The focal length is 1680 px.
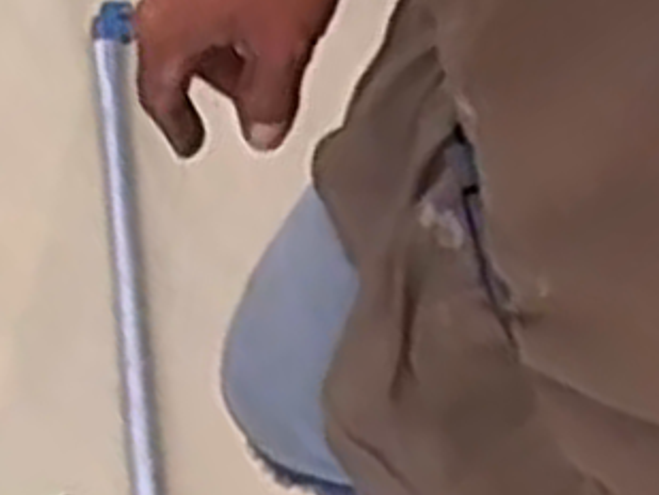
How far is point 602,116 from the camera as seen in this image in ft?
1.160

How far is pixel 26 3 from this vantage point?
1.989 meters

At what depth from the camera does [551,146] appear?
0.378 meters

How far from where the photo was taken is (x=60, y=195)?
182.4 cm

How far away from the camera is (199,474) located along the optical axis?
1.453 m

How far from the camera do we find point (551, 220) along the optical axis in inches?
15.41

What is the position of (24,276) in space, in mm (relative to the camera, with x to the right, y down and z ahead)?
(-319, 30, 1753)

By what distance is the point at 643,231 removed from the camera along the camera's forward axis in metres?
0.354

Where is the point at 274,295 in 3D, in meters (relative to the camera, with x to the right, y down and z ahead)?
(-0.030, 0.026, 0.904)

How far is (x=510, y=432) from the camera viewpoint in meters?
0.508

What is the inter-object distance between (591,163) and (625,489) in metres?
0.097

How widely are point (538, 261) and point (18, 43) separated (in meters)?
1.608

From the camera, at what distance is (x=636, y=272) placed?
362mm

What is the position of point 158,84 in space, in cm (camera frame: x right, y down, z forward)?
(-6.6, -6.3, 65.0)

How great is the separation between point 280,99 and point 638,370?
0.967 feet
